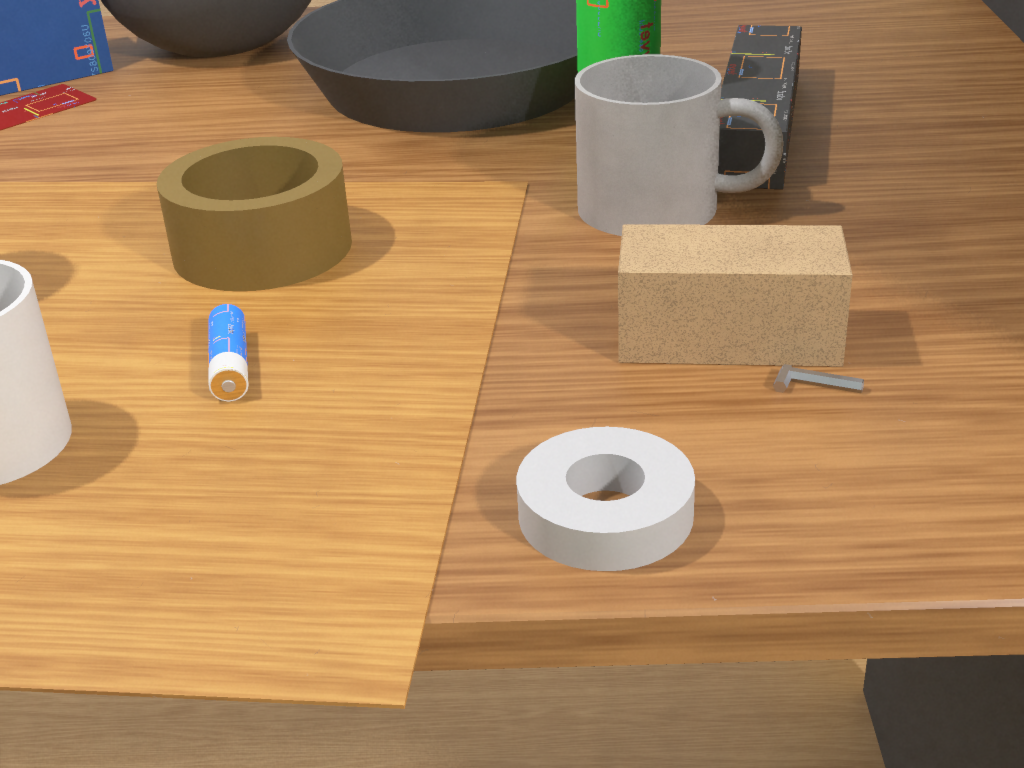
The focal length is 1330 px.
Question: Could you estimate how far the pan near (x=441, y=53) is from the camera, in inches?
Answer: 41.0

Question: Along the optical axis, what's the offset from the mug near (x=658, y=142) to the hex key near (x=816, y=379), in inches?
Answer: -4.4

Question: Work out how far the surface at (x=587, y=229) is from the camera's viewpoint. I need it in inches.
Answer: 30.4

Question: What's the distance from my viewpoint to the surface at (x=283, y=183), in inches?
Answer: 30.9

